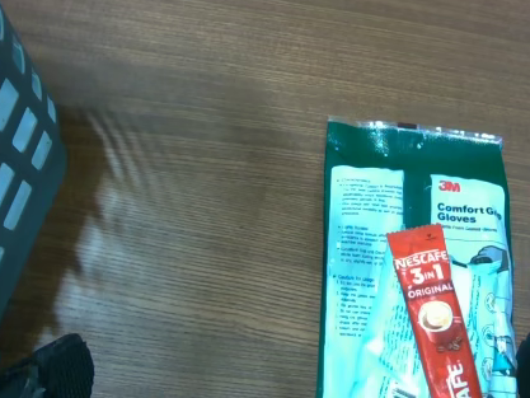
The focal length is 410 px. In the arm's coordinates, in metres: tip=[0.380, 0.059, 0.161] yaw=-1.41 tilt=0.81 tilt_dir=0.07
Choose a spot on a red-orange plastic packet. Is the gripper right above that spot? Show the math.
Red-orange plastic packet: pixel (417, 243)
Where the gripper would land: (277, 360)
Gap right in the image ≈ 0.076 m
Gap up in the image ≈ 0.064 m
Image right, in the arm's axes = (cos(yaw), sin(yaw)) = (cos(-1.41), sin(-1.41)) = (0.160, -0.987)
Image up, in the arm's axes = (-sin(yaw), cos(yaw)) = (0.987, 0.160)
Move = gap right * image right + gap up * image up = 0.076 * (0.160, -0.987) + 0.064 * (0.987, 0.160) = (0.075, -0.065) m
New position = tip + move = (0.380, 0.059) + (0.075, -0.065) = (0.455, -0.006) m
Length of the move = sqrt(0.075^2 + (-0.065)^2) = 0.099 m
Lined up (within 0.02 m)? 0.099 >= 0.02, so no
